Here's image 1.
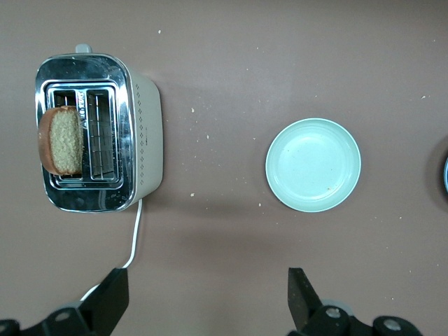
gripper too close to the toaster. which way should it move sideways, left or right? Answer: right
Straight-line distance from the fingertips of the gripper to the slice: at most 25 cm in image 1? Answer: No
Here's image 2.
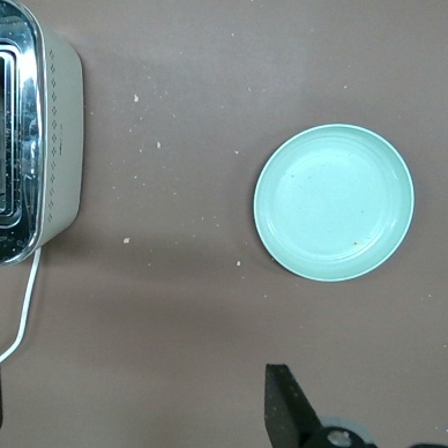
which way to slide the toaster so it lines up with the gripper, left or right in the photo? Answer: right
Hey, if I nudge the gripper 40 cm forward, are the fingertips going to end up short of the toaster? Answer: No
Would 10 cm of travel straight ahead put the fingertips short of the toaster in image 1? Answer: Yes
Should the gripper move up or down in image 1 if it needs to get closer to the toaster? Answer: up
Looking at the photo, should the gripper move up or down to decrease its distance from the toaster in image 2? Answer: up
